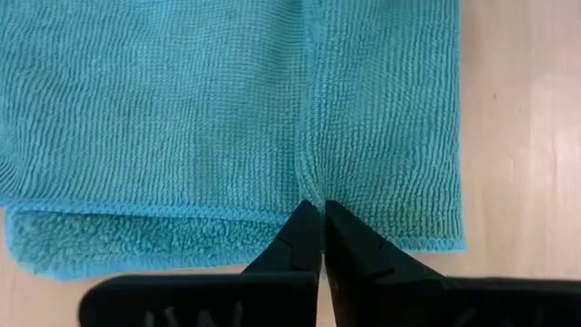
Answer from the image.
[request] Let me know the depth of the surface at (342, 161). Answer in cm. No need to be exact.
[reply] ~11 cm.
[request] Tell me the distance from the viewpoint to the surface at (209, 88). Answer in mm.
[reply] ~118 mm.
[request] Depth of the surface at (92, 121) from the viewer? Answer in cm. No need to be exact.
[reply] ~12 cm.
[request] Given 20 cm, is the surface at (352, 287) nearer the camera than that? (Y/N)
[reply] Y.
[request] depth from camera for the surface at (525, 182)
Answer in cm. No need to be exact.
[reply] ~12 cm.
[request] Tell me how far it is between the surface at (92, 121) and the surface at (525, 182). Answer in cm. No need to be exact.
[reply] ~17 cm.
